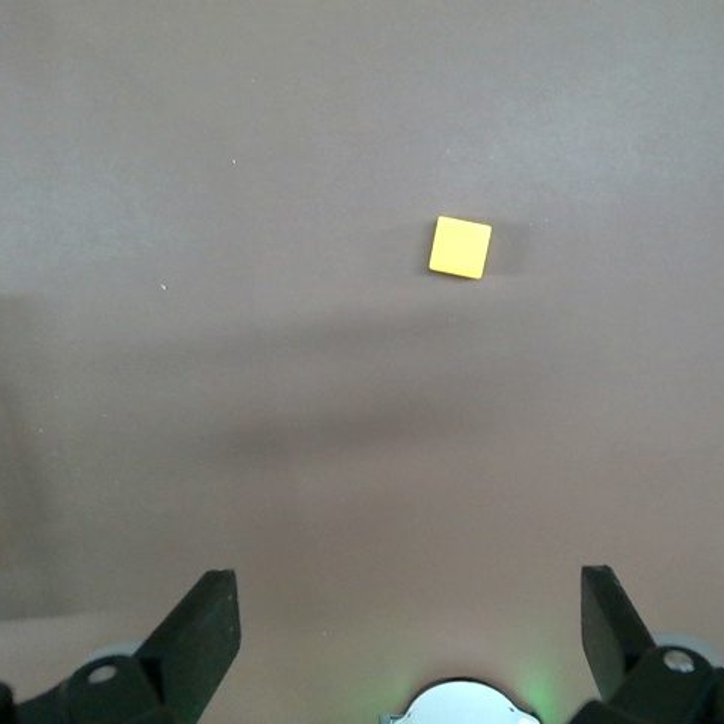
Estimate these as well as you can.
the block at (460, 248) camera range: 21.4 in
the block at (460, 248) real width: 2.0 in
